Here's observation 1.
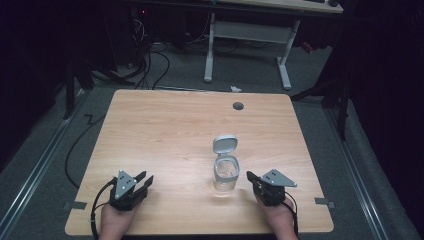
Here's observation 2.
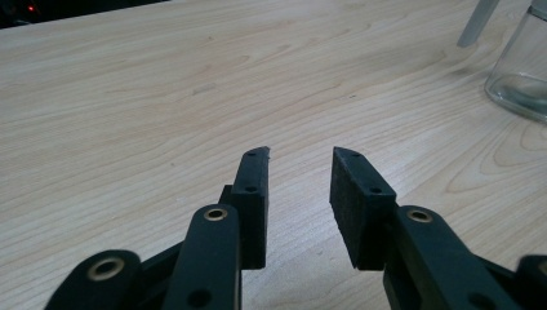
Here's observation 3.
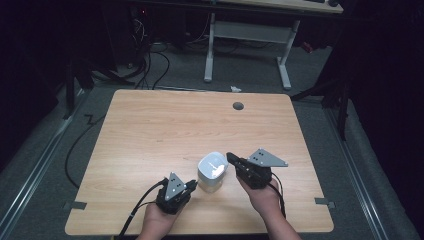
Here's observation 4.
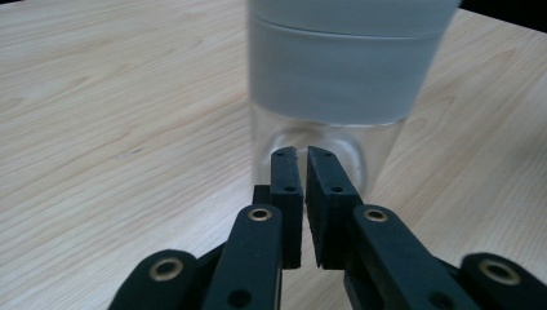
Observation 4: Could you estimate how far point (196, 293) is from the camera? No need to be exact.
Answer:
2 in
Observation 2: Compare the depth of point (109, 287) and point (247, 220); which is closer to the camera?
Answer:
point (109, 287)
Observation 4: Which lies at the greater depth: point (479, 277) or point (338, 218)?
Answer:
point (338, 218)
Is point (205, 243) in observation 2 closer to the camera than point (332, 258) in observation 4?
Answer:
yep
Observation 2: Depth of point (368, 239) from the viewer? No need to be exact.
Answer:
3 in
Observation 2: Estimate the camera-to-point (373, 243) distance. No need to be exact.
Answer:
3 in
